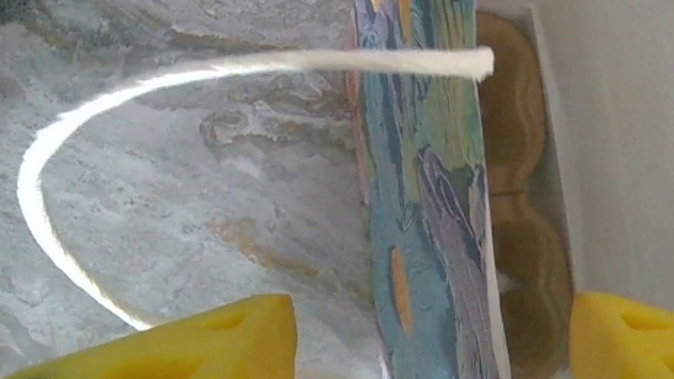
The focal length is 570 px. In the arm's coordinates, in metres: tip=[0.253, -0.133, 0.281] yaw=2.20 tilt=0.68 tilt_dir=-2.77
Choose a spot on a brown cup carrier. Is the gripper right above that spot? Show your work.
Brown cup carrier: at (531, 260)
Going straight down, the gripper lands at: (344, 257)
Gap right in the image: about 0.110 m
Gap up in the image: about -0.002 m
Image right, in the arm's axes = (cos(yaw), sin(yaw)) = (cos(2.20), sin(2.20)) = (-0.589, 0.808)
Image up, in the arm's axes = (-sin(yaw), cos(yaw)) = (-0.808, -0.589)
Move = gap right * image right + gap up * image up = 0.110 * (-0.589, 0.808) + (-0.002) * (-0.808, -0.589) = (-0.063, 0.090) m
New position = tip + move = (0.253, -0.133) + (-0.063, 0.090) = (0.190, -0.043) m
Length of the move = sqrt((-0.063)^2 + 0.090^2) = 0.110 m
Lined up (within 0.02 m)? 0.110 >= 0.02, so no
